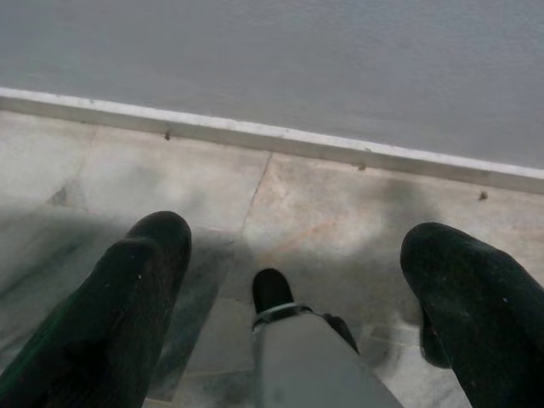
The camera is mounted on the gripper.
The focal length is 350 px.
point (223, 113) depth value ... 54.4 centimeters.
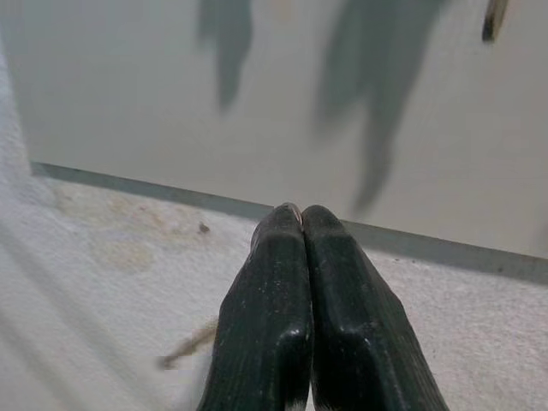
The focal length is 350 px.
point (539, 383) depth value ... 13.5 centimeters.
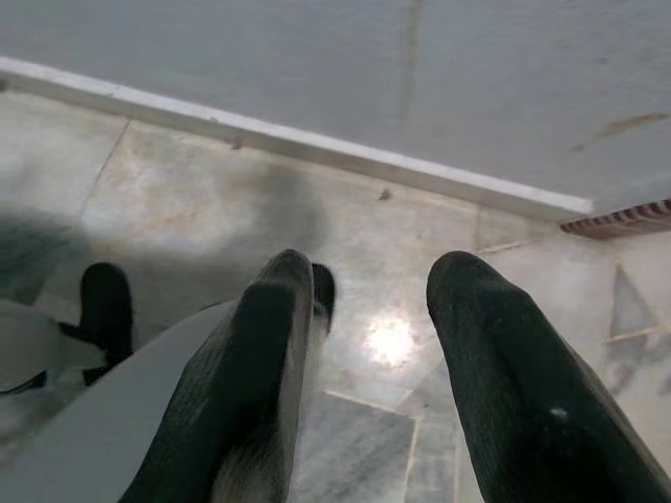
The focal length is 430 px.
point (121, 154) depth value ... 64.1 centimeters.
